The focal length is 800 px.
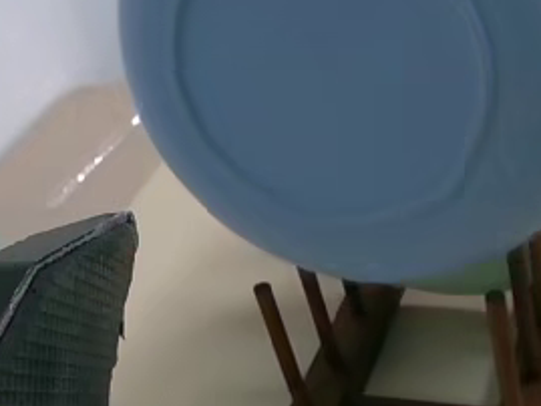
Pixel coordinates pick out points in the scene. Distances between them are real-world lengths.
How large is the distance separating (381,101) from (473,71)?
0.03m

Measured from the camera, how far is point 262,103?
0.867ft

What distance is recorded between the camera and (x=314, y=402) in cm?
36.7

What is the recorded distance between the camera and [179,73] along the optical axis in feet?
0.89

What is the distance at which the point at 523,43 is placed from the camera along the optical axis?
0.22 meters

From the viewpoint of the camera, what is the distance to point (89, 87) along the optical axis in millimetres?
893

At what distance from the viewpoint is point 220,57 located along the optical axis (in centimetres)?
26.3

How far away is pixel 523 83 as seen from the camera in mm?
229

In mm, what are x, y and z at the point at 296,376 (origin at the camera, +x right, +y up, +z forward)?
(12, -75, 346)

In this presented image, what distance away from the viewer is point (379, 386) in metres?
0.39

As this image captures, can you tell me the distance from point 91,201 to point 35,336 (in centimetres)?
59.6

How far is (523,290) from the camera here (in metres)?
0.32

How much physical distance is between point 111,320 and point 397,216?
18.3cm

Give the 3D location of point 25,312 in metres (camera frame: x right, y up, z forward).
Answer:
(-0.022, -0.010, 0.073)

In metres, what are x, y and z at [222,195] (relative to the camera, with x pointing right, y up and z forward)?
(-0.017, 0.002, 0.292)

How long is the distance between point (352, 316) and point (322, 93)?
0.613ft
